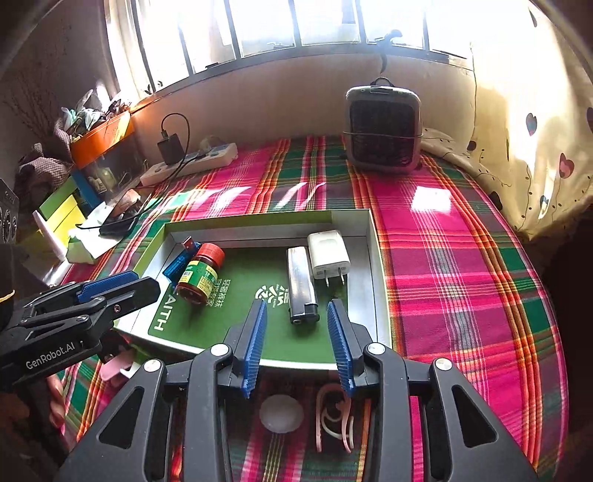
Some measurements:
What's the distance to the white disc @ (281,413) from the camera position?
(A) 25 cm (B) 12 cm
(B) 12 cm
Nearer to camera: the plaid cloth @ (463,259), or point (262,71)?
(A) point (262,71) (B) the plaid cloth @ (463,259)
(B) the plaid cloth @ (463,259)
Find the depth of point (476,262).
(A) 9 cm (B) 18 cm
(B) 18 cm
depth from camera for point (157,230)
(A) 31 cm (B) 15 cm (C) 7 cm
(A) 31 cm
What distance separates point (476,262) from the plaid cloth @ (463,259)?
2 cm
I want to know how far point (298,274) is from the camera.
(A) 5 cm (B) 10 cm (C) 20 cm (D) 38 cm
(C) 20 cm
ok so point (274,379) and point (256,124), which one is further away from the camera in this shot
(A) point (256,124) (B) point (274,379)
(A) point (256,124)
